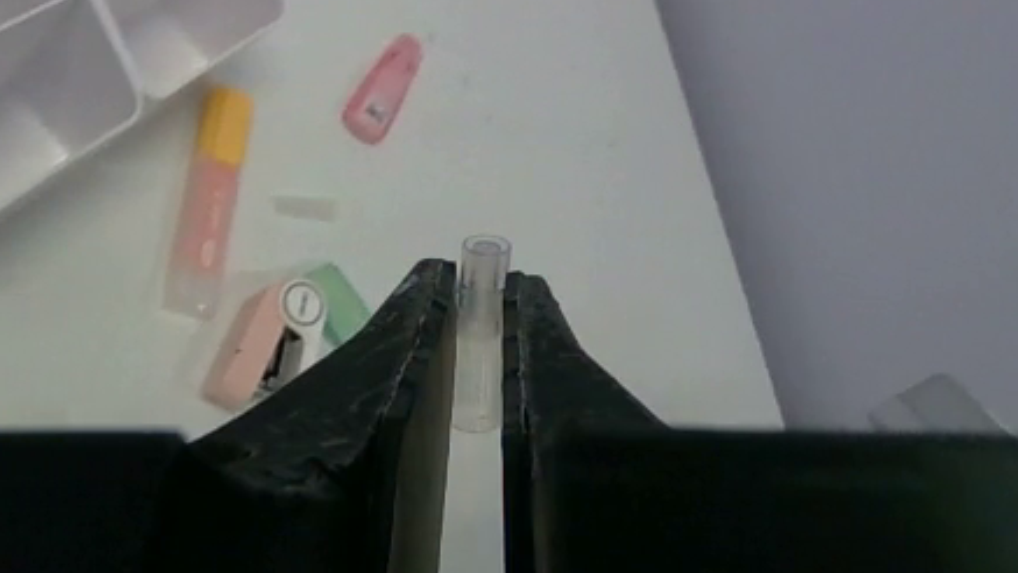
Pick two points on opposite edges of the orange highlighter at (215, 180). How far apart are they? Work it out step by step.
Actual span ≈ 11.4 cm
Edge pixels: (187, 312), (236, 89)
Span in pixels = √((236 − 187)² + (312 − 89)²) = 228 px
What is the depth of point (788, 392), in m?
0.79
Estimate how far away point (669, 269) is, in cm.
69.8
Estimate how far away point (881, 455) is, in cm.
3.4
